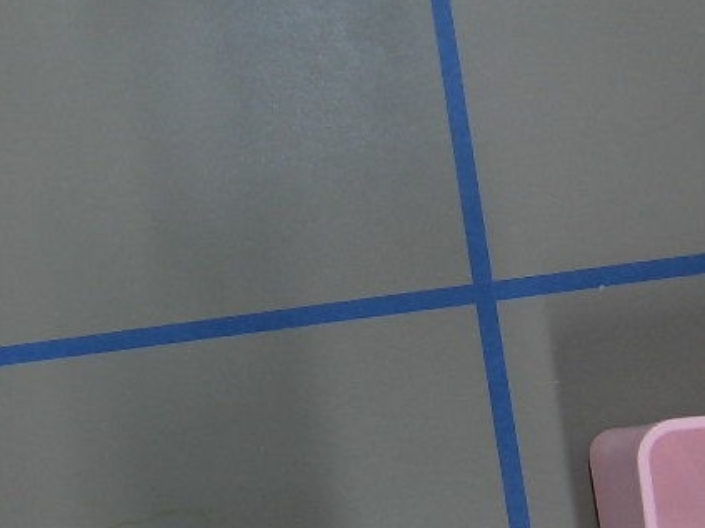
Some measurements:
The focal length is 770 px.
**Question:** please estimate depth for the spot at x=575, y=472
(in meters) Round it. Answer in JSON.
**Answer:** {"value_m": 0.38}

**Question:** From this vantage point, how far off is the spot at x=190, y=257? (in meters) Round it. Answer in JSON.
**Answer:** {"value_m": 0.40}

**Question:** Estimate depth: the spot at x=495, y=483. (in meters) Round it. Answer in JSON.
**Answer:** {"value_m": 0.38}

